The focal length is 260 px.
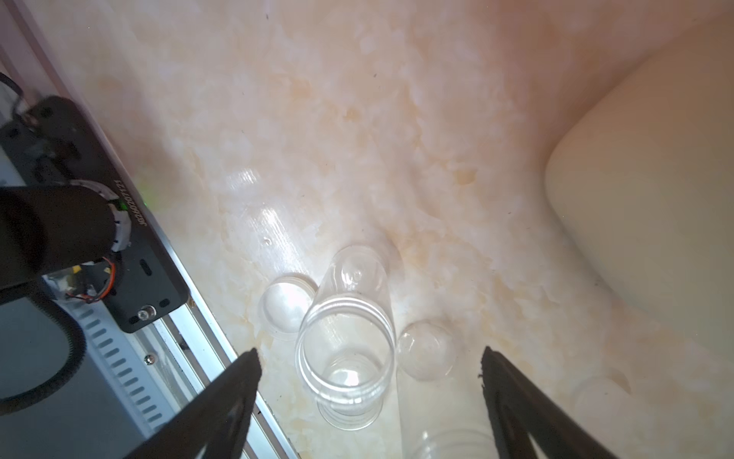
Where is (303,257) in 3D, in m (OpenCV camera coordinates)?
(-0.063, 0.032, 0.246)

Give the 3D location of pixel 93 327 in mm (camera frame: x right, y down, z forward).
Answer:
(-273, 98, 254)

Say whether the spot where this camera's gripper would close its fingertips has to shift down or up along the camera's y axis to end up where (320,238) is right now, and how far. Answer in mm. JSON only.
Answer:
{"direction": "up", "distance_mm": 36}

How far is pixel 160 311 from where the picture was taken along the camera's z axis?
0.801 ft

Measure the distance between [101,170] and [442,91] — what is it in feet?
1.013

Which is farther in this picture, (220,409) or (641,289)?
(641,289)

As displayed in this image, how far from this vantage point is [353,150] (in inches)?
9.16

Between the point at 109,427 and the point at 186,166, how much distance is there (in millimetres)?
274

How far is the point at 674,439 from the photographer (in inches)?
10.63

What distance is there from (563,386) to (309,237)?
293mm

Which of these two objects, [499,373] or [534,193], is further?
[534,193]

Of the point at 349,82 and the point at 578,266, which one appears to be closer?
the point at 349,82

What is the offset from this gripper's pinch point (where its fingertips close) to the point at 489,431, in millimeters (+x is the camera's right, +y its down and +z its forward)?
(70, 64, 55)

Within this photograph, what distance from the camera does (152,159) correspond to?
9.21 inches

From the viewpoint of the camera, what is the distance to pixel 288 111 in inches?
8.99

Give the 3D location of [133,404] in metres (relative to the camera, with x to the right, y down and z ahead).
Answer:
(-0.245, 0.178, 0.267)

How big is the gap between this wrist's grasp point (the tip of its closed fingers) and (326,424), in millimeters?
234

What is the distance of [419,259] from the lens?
24.6cm

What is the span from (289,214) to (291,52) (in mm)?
131

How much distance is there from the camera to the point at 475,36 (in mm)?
220

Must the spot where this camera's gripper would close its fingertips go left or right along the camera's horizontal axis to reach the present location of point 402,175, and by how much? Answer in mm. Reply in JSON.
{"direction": "right", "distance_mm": 30}

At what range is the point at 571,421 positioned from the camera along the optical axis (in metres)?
0.065

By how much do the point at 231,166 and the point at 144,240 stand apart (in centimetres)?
10.2

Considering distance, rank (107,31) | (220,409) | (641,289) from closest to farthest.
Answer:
(220,409) < (641,289) < (107,31)

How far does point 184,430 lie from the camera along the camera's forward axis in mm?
62

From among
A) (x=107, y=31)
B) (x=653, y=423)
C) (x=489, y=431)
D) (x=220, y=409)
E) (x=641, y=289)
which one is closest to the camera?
(x=220, y=409)

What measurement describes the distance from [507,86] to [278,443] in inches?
15.75
